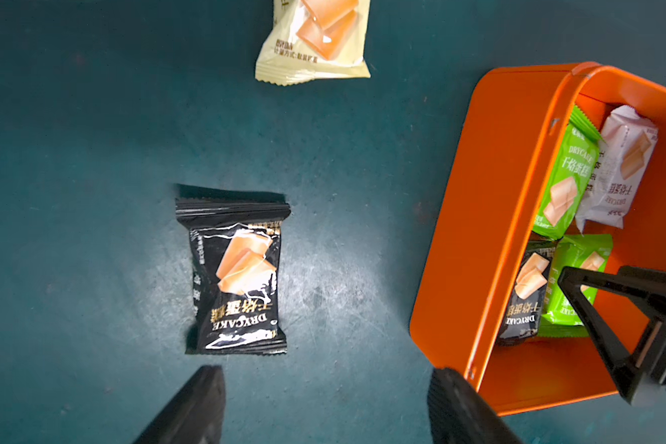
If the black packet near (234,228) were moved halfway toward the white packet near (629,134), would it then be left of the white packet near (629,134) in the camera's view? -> yes
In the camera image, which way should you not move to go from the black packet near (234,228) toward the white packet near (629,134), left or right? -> left
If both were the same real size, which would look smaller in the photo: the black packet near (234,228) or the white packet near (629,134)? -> the white packet
